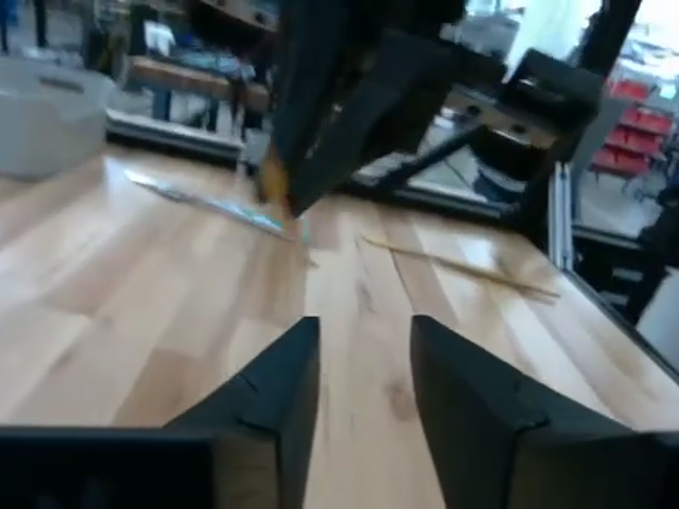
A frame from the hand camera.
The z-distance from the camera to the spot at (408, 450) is 243 millimetres.
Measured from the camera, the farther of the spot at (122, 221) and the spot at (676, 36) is the spot at (676, 36).
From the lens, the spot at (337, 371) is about 290 millimetres away.
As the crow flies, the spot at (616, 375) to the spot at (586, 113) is 279 millimetres.
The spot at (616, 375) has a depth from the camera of 372 millimetres.
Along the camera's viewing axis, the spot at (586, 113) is 177 millimetres out.
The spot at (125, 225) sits 404 millimetres from the camera.
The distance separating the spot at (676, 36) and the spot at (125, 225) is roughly 5971 millimetres.
